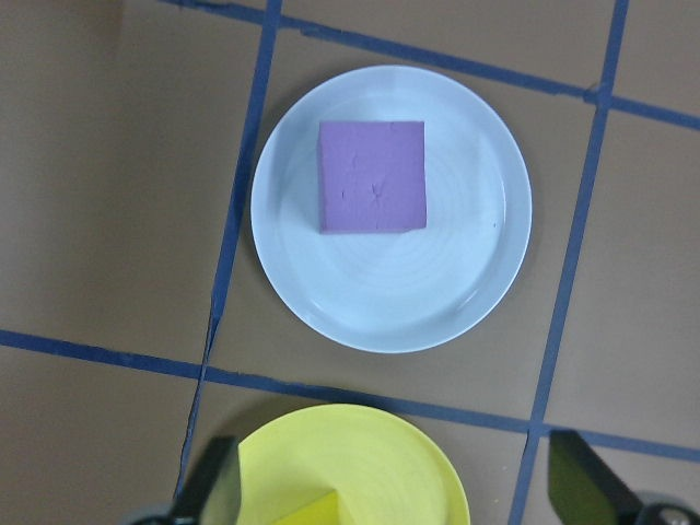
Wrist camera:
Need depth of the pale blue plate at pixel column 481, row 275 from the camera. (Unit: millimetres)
358

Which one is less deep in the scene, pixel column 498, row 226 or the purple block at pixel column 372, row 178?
purple block at pixel column 372, row 178

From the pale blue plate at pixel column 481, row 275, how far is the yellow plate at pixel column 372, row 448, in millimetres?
145

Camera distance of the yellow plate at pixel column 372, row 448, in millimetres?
355

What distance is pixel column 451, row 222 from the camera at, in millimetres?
355

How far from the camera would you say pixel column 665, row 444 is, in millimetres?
385

